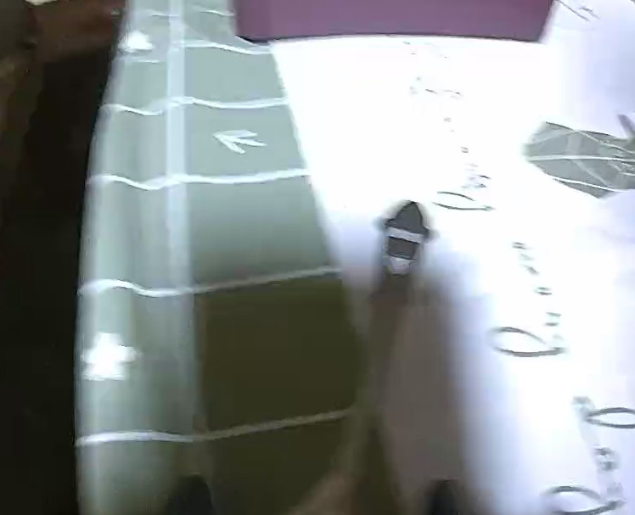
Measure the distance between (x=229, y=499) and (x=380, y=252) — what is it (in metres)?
0.091

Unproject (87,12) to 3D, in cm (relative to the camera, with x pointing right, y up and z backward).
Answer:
(-14.2, 16.1, -28.1)

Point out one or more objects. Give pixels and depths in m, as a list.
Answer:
- tablecloth (587, 160): 0.210 m

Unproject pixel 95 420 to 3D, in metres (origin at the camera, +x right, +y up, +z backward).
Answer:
(-0.058, -0.040, -0.122)

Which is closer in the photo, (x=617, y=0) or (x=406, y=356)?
(x=406, y=356)

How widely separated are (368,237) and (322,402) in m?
0.061

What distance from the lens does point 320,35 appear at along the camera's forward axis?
255 mm

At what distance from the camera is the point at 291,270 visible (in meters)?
0.164

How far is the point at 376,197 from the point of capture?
7.34 inches

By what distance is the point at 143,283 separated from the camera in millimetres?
153

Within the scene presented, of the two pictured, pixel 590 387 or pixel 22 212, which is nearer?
pixel 590 387

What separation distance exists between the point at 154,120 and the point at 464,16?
17.1 cm

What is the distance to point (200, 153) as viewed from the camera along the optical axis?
193 mm

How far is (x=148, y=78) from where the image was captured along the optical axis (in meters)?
0.223

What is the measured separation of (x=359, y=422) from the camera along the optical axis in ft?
0.440

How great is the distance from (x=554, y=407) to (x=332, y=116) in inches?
5.62

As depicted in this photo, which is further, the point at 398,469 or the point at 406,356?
the point at 406,356

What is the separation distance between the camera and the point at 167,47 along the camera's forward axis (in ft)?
0.790
